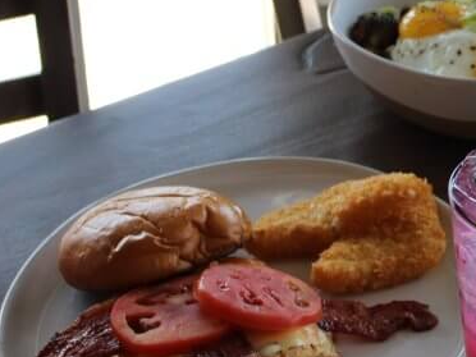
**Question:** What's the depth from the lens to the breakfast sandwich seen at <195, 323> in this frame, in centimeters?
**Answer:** 88.5 cm

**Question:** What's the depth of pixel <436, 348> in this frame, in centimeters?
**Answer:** 92.8 cm

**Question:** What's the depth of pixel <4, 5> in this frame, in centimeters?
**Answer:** 119.6 cm

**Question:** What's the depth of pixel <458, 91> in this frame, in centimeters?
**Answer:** 106.0 cm

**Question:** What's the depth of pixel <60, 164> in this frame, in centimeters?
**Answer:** 107.3 cm

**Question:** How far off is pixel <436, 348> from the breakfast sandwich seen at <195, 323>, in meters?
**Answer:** 0.123 m

